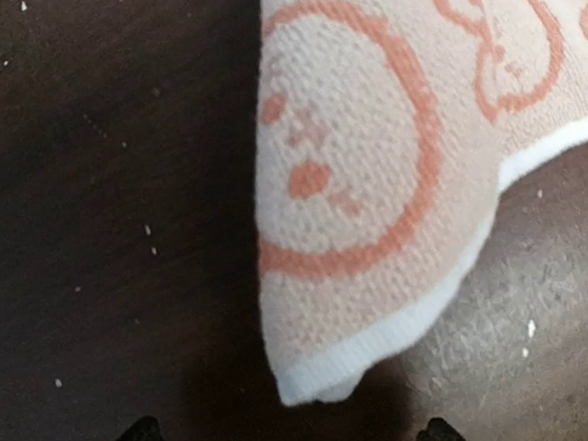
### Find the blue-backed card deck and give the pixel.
No blue-backed card deck in view, so I can't say.

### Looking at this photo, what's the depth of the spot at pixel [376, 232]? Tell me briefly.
In this image, the depth of the spot at pixel [376, 232] is roughly 6.6cm.

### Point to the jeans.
The camera can't see the jeans from here.

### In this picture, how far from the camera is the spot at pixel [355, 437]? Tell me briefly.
The distance between the lens and the spot at pixel [355, 437] is 10.2cm.

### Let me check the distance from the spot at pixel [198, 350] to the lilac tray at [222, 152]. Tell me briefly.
The camera can't see the lilac tray from here.

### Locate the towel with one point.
[374, 147]

